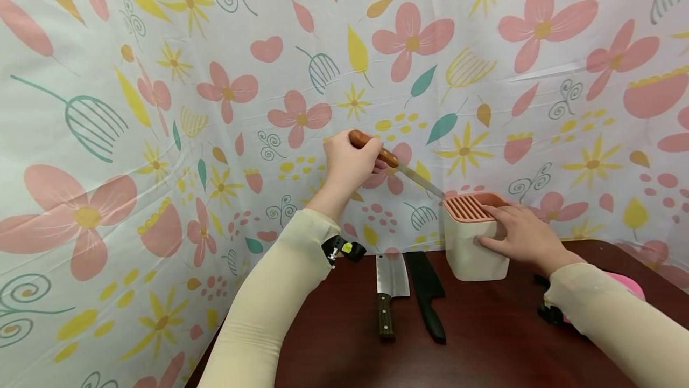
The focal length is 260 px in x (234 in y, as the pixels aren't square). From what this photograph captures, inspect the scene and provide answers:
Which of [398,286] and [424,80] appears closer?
[424,80]

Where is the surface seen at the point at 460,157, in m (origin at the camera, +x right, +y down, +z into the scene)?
(0.296, -0.096, 0.601)

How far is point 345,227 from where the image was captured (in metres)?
0.740

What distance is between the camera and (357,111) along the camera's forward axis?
22.05 inches

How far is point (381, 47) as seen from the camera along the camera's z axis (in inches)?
19.81

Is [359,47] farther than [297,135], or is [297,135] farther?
[297,135]

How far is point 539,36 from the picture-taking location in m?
0.461

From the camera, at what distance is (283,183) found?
0.684 metres

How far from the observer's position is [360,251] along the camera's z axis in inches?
15.02

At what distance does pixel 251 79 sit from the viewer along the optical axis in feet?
1.833

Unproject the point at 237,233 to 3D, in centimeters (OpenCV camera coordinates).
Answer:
(-28.8, 12.7, 75.6)

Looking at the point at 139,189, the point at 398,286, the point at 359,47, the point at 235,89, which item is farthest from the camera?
the point at 398,286

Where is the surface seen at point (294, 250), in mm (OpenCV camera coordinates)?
(-52, 80, 330)

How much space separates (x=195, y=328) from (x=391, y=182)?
0.557 m

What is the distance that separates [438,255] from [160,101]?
77.8 cm

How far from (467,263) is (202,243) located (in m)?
0.595

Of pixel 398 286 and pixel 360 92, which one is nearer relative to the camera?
pixel 360 92

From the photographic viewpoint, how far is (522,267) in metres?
0.635

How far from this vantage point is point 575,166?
1.963 feet

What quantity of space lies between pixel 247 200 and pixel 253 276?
17.70 inches

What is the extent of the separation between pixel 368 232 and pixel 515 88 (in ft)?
1.626

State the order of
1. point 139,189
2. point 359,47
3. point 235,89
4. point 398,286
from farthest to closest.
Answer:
point 398,286, point 235,89, point 359,47, point 139,189

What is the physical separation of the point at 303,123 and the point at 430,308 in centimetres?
54.7
